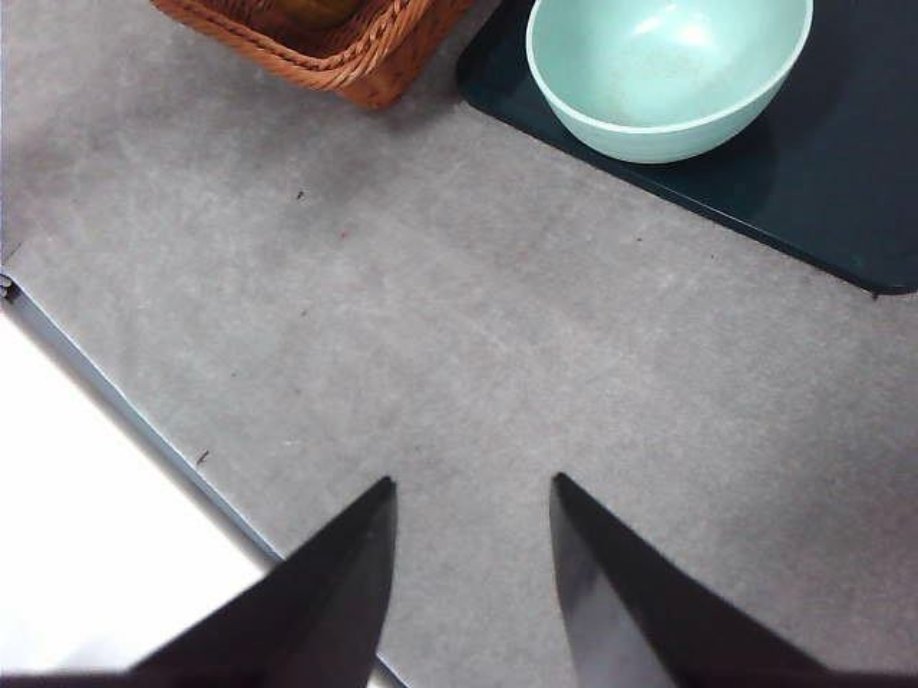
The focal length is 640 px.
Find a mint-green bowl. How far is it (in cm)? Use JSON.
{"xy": [651, 79], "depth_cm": 33.8}
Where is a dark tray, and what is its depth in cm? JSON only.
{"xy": [814, 182], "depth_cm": 29.7}
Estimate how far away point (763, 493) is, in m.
0.263
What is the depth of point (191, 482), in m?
0.336
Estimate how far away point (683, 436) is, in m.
0.279
